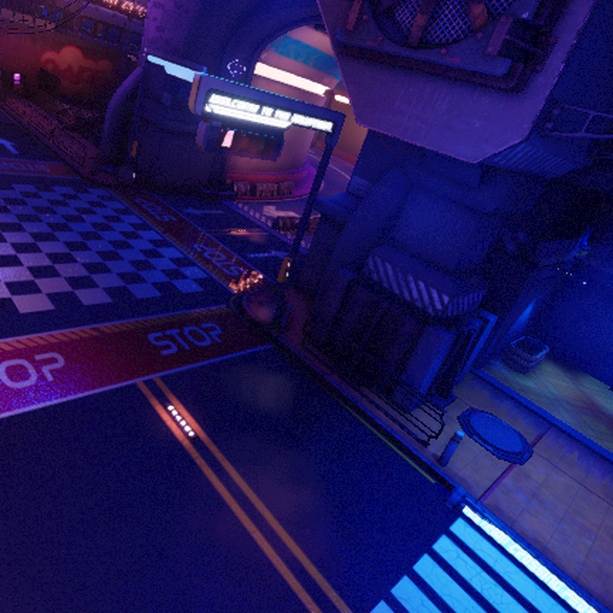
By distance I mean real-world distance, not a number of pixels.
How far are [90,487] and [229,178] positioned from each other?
24.9m

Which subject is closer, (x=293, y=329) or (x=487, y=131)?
(x=487, y=131)

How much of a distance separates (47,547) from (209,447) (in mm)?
3724

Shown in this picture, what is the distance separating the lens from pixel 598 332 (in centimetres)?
2088

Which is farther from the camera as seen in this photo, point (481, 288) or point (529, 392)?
point (529, 392)

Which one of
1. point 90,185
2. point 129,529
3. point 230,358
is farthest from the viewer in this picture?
point 90,185

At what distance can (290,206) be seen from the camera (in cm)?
3252

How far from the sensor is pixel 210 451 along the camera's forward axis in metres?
10.3

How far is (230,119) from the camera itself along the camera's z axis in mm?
10407

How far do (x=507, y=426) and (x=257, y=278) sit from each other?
34.4 feet

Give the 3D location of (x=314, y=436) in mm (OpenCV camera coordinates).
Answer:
(120, 3253, 12000)

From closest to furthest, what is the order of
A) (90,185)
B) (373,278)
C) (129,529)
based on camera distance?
(129,529)
(373,278)
(90,185)

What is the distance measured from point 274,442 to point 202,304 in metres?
6.39

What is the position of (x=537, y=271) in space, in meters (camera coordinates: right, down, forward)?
(7.81, -1.30, 16.56)

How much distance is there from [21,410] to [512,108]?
1179 centimetres

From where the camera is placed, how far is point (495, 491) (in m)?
12.4

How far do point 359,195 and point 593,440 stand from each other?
442 inches

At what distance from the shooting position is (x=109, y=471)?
8.91m

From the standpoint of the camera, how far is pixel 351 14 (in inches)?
385

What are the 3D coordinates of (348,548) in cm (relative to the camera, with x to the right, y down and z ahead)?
(75, 471, 952)

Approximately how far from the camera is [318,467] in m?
11.1

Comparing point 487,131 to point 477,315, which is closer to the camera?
point 487,131

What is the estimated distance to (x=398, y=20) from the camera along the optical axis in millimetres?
9702
